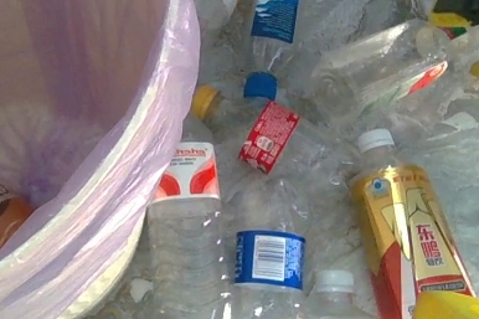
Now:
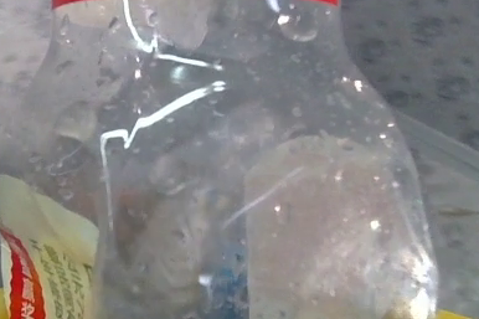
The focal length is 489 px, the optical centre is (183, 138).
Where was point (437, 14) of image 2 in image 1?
out of view
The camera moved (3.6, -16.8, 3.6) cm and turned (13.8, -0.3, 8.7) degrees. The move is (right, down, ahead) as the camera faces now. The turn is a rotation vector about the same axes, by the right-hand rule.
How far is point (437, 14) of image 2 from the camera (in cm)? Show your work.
Match in image 1: out of view, so can't triangulate
Depth ~ 59.3 cm
